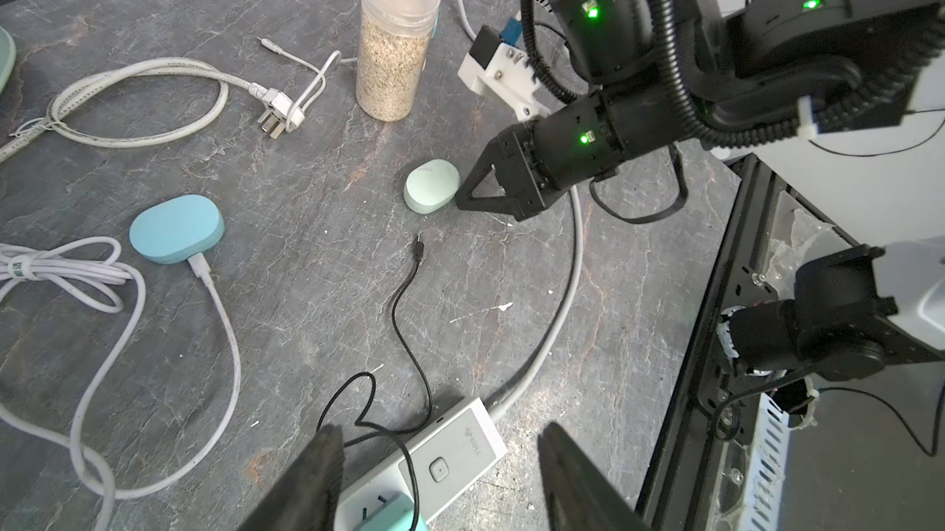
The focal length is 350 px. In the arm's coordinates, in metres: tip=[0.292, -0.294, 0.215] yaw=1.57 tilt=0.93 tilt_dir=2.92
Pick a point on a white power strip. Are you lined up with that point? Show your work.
White power strip: at (458, 447)
Spot straight below the gripper: (366, 417)
Offset right in the image ≈ 0.065 m
Offset up in the image ≈ -0.019 m
Image right, in the arm's axes = (cos(yaw), sin(yaw)) = (cos(1.57), sin(1.57)) = (0.001, 1.000)
Image up, in the arm's axes = (-sin(yaw), cos(yaw)) = (-1.000, 0.001)
Move = offset right × image right + offset up × image up = 0.065 × (0.001, 1.000) + (-0.019) × (-1.000, 0.001) = (0.019, 0.065) m
Goal = tip + move = (0.292, -0.294) + (0.019, 0.065) = (0.311, -0.229) m
Distance to move = √(0.019² + 0.065²) = 0.068 m
Lined up (within 0.02 m)? 0.068 ≥ 0.02, so no
